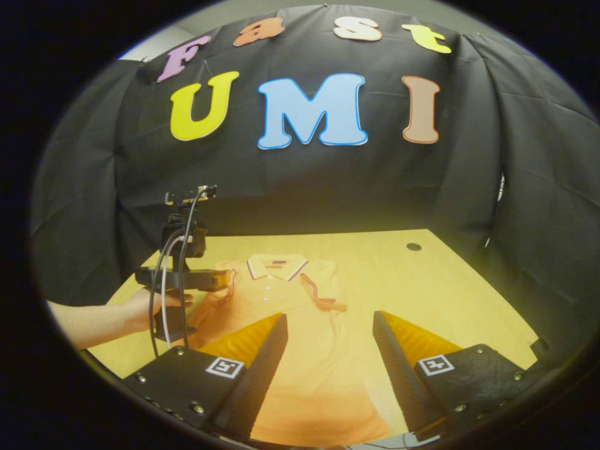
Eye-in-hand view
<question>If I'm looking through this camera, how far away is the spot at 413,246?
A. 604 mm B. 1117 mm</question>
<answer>A. 604 mm</answer>
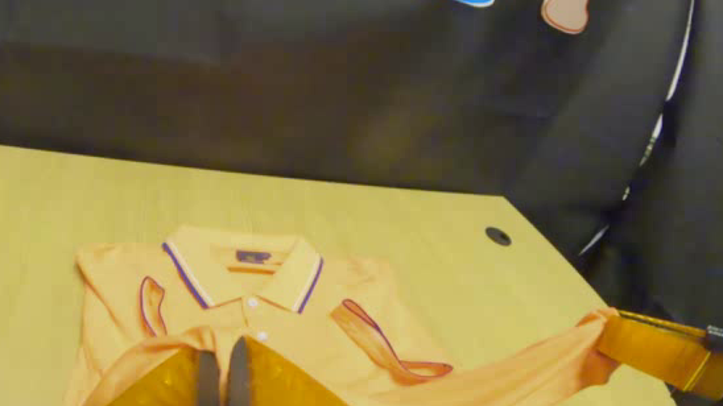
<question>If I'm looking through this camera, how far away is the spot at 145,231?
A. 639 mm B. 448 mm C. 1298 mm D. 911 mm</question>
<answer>B. 448 mm</answer>
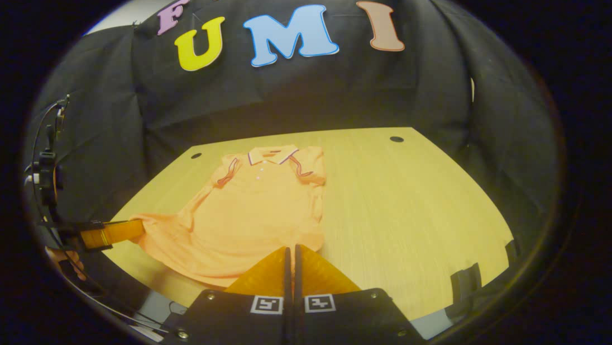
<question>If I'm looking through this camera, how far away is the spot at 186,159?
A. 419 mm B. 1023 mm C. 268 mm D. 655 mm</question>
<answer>D. 655 mm</answer>
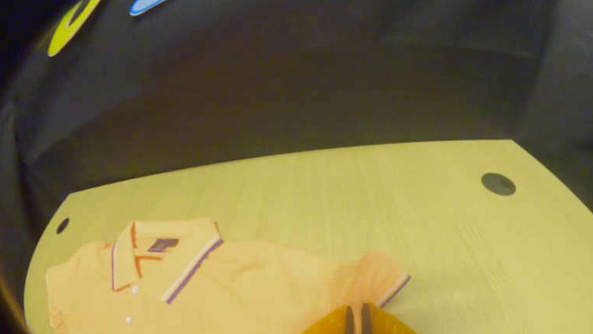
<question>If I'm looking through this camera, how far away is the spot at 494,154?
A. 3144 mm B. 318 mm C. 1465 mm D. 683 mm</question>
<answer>B. 318 mm</answer>
